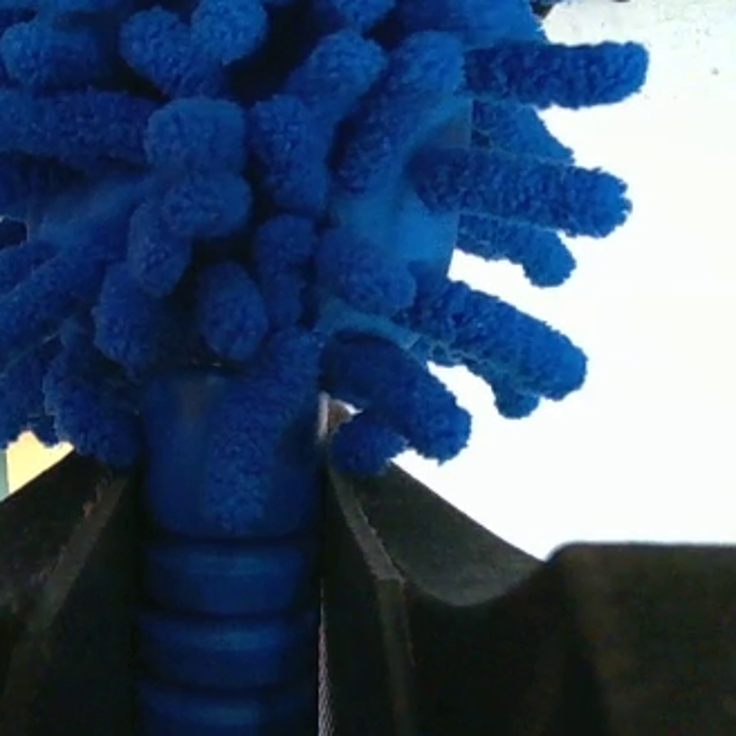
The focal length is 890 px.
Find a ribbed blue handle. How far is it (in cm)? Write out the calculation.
Position in the image: (230, 593)
Edges: (142, 605), (317, 608)
Apparent size = √((317 − 142)² + (608 − 605)²) = 175 px
Actual size ≈ 2.1 cm
Distance = focal length × actual size / apparent size = 890 × 2.1 / 175 = 10.7 cm
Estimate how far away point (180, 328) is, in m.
0.102
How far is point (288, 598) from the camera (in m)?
0.104
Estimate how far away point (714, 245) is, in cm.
32.8
